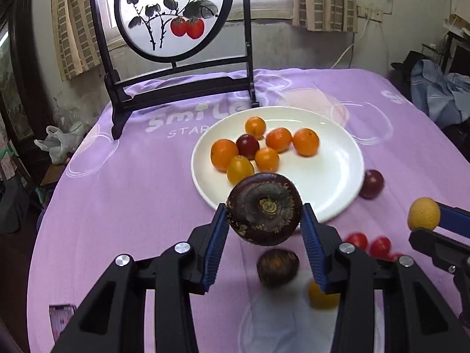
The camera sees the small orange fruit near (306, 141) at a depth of 311 mm.
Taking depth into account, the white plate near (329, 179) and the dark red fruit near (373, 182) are 67 mm apart.
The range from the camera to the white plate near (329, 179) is 292 mm.
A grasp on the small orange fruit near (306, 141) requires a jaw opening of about 42 mm.
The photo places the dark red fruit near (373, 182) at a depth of 254 mm.
